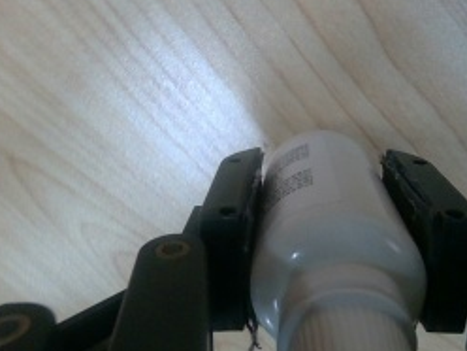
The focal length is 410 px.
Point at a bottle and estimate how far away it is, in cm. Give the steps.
Position in the image: (334, 223)
Edge pixels: (255, 261), (422, 261)
Apparent span = 422 − 255 = 167 px
Actual span ≈ 3.0 cm
Distance = focal length × actual span / apparent span = 410 × 3.0 / 167 = 7.4 cm
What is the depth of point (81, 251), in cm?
14.4
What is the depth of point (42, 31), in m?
0.119
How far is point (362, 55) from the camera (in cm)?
11.7
